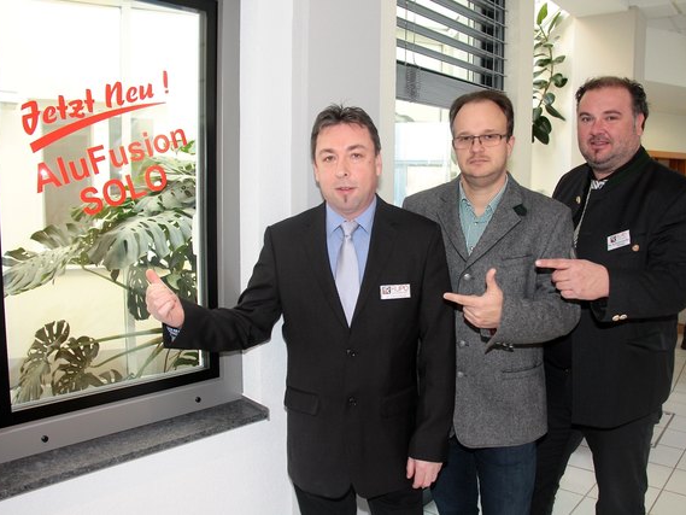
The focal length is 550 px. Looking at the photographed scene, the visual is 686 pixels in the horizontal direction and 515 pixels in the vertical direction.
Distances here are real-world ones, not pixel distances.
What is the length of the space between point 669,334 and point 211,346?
1480 mm

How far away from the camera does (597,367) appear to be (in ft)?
5.73

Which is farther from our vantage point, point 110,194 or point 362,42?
point 362,42

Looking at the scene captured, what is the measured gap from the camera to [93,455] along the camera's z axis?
4.88 ft

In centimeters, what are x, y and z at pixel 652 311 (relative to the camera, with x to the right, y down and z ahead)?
(91, 16, 159)

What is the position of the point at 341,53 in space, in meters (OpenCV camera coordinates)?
(0.00, -0.70, 1.89)

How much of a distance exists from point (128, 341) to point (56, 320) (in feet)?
0.77

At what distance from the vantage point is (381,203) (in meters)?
1.59

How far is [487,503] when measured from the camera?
165 centimetres

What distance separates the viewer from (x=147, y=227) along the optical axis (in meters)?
1.71

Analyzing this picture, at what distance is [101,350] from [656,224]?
175 cm

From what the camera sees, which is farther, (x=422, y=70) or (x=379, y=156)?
(x=422, y=70)

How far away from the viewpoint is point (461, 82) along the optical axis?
3.02 m

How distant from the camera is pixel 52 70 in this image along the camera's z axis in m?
1.49

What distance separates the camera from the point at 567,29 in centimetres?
500

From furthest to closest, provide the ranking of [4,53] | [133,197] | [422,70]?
1. [422,70]
2. [133,197]
3. [4,53]

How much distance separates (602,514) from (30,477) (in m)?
1.73

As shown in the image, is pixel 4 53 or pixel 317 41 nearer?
pixel 4 53

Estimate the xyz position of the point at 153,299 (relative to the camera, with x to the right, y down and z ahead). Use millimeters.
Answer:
(-470, 105, 1368)

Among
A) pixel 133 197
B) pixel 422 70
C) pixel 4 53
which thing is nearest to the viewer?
pixel 4 53

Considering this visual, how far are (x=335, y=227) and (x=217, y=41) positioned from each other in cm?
77

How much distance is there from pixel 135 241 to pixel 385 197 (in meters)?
0.98

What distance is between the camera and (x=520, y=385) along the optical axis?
5.10 feet
